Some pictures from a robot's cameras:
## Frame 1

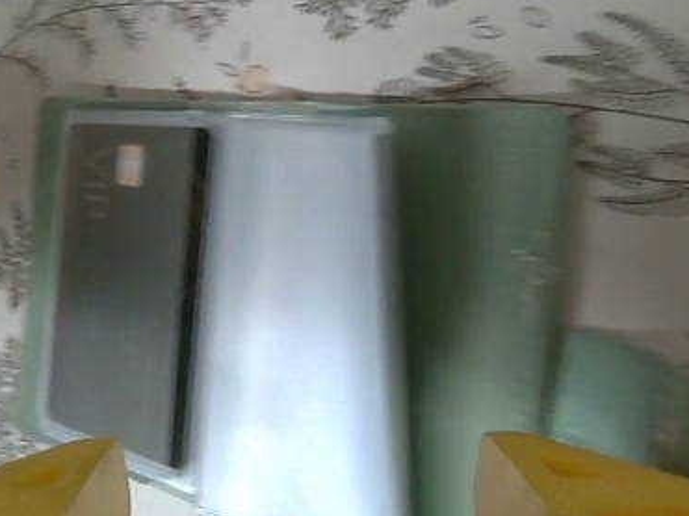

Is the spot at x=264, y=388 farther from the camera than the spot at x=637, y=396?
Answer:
Yes.
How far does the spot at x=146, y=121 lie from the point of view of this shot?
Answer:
18.9 cm.
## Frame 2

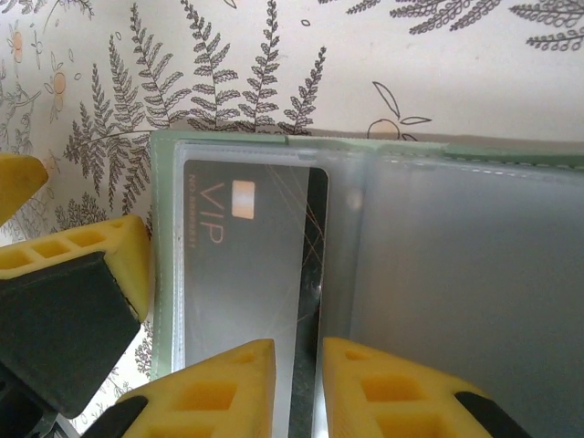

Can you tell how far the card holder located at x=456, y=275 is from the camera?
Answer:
8.5 cm.
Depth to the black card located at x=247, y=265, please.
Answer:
12.1 cm.
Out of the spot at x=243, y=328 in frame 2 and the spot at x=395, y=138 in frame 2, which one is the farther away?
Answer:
The spot at x=243, y=328 in frame 2.
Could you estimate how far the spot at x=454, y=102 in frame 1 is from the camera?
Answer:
15.4 cm.
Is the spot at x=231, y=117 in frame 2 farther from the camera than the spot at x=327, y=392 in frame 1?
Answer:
No.
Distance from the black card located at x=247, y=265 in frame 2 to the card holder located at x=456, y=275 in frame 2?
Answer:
6.6 cm.
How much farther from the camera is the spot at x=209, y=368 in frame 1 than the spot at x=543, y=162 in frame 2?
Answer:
9.7 cm.
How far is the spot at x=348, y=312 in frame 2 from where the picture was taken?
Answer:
10.3 cm.
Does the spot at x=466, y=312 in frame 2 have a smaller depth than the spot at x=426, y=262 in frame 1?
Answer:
Yes.
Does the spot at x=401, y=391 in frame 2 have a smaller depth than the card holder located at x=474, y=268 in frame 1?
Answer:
Yes.
